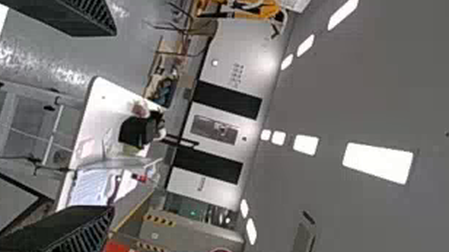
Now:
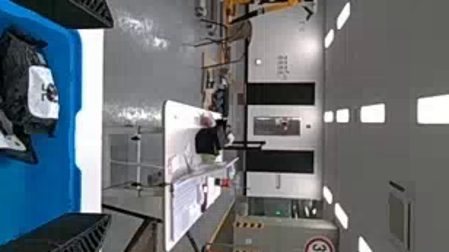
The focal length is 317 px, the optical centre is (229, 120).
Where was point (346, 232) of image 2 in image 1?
[251, 247]
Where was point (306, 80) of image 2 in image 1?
[255, 95]
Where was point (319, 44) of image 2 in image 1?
[276, 64]
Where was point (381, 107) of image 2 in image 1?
[314, 140]
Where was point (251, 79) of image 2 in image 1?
[203, 77]
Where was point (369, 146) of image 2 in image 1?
[294, 173]
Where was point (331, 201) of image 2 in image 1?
[246, 216]
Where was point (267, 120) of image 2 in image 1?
[207, 121]
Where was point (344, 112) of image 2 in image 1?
[281, 135]
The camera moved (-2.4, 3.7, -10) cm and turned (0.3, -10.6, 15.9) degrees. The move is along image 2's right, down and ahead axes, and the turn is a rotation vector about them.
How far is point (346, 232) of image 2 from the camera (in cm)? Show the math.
Same point in image 1: (251, 247)
Lens distortion: small
With the camera's turn undone = (251, 247) rotated by (-0.3, 10.6, -15.9) degrees = (347, 234)
Parallax in y = 234 - 232 = 2 px, too small to triangulate
Depth by eye ≈ 658.3 cm
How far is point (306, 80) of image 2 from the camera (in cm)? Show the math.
Same point in image 1: (255, 95)
Lens distortion: small
With the camera's turn undone = (255, 95) rotated by (-0.3, 10.6, -15.9) degrees = (307, 81)
Parallax in x = 307 - 306 = 1 px, too small to triangulate
Depth by eye ≈ 912.3 cm
